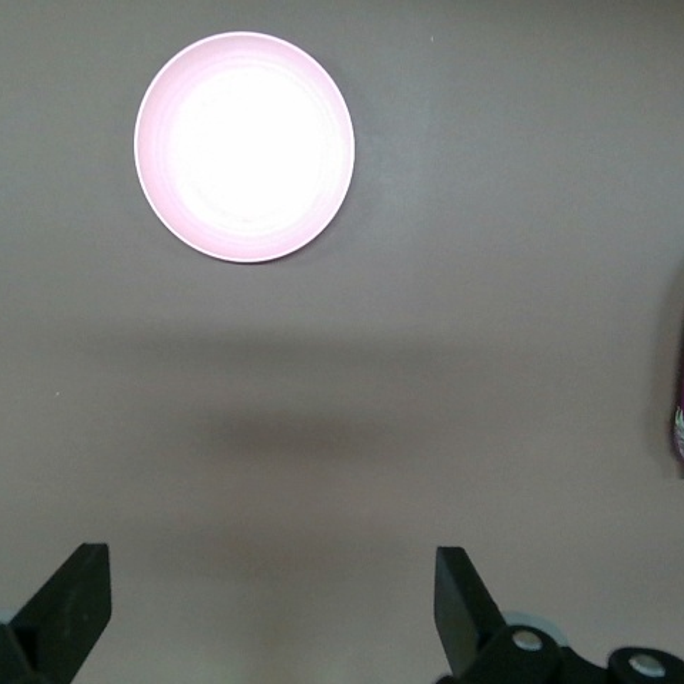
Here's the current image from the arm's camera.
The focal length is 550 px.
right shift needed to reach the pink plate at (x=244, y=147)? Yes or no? No
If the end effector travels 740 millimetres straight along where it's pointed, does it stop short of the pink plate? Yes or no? No
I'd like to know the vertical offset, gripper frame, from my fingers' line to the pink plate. 216 millimetres up
